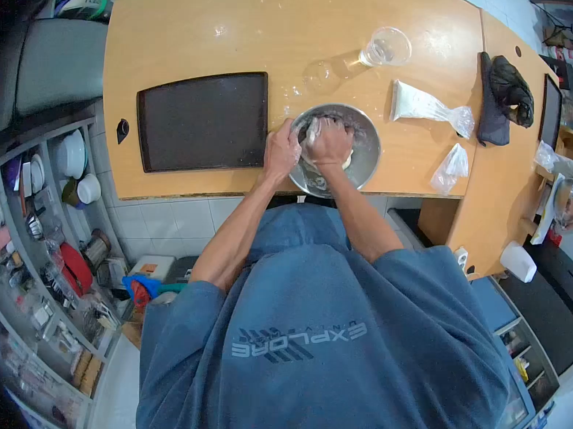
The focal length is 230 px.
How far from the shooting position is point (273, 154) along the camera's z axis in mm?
441

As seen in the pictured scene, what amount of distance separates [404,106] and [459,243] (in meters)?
0.61

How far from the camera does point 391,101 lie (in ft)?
1.56

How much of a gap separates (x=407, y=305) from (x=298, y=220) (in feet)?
1.07

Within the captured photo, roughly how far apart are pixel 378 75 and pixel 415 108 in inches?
4.97

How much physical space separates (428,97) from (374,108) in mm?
149

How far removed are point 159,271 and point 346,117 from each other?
156.8 centimetres

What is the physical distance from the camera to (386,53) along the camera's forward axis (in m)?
0.39

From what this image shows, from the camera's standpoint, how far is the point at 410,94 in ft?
1.40

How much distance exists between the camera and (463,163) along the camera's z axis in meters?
0.51

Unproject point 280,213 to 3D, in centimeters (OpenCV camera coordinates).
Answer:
(-1.4, -0.2, 53.9)

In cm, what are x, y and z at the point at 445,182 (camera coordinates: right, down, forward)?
(48.2, -10.0, 55.5)

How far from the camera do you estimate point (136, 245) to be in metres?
1.47

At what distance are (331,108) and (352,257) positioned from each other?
33.2 cm

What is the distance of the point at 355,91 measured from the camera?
474 millimetres

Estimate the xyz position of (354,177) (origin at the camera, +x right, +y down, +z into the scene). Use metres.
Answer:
(0.172, -0.096, 0.551)

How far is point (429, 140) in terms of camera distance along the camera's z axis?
52.2 cm

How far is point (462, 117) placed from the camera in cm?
42.5
